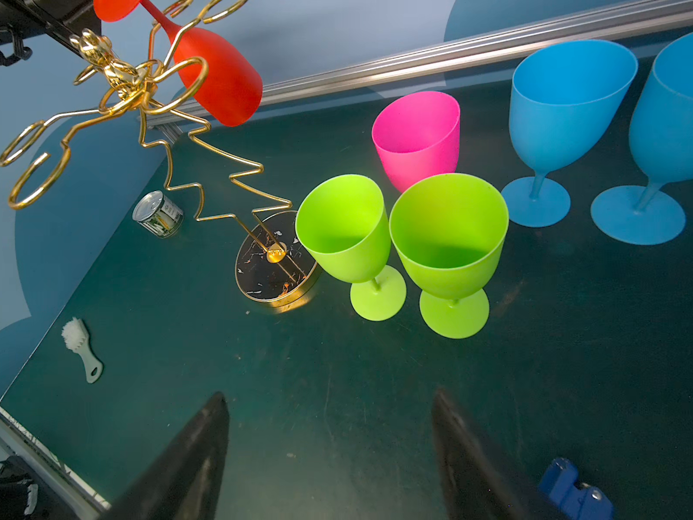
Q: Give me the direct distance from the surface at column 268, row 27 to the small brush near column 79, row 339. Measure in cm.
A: 66.5 centimeters
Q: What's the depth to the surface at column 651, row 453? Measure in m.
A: 0.264 meters
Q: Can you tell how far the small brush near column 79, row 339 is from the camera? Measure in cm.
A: 52.6 centimeters
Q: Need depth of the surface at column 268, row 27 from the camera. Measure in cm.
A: 52.7 centimeters
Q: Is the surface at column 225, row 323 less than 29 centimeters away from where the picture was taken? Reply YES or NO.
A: NO
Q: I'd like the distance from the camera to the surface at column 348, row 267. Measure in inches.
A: 10.4 inches
